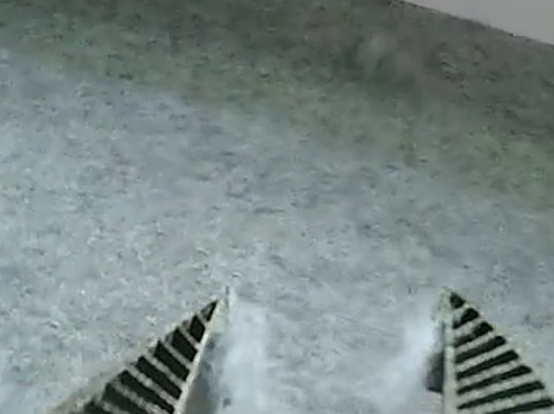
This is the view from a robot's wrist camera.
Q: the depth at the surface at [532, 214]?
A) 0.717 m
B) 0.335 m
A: B
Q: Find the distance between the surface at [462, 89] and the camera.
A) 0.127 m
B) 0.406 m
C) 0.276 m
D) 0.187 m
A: B
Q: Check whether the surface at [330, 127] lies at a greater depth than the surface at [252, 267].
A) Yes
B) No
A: A
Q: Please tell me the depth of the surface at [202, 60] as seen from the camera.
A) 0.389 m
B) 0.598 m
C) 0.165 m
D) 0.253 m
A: A
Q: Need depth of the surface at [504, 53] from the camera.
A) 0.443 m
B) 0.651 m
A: A
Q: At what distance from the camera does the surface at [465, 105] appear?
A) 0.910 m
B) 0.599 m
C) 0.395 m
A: C
